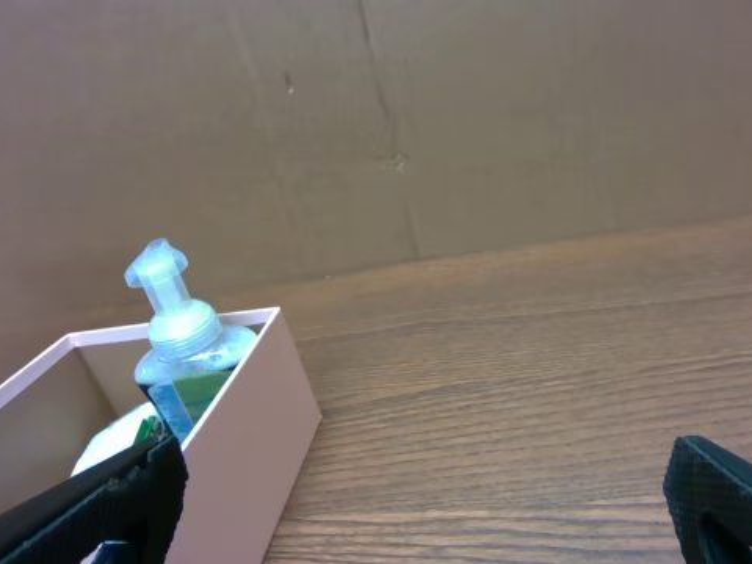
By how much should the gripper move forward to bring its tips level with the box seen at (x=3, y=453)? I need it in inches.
7.4 inches.

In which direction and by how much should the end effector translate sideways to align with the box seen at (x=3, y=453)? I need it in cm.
Left by 28.2 centimeters.

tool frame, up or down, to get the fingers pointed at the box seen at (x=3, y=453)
Down.

